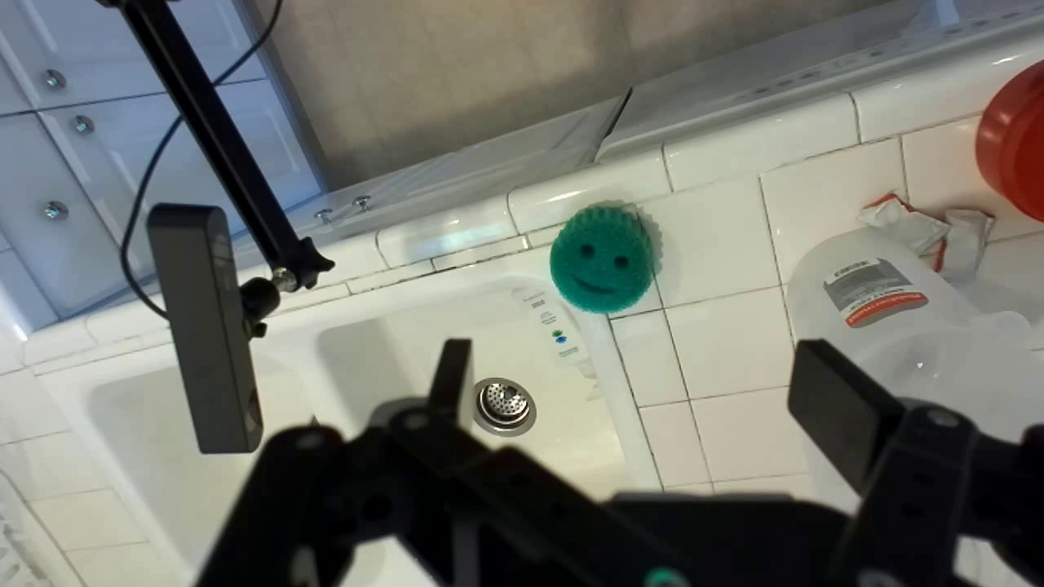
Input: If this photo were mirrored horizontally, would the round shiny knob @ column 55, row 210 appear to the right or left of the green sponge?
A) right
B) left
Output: A
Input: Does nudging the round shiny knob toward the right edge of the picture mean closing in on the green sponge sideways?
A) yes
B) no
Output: A
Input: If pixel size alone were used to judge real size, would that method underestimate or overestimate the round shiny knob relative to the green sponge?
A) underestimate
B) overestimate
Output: A
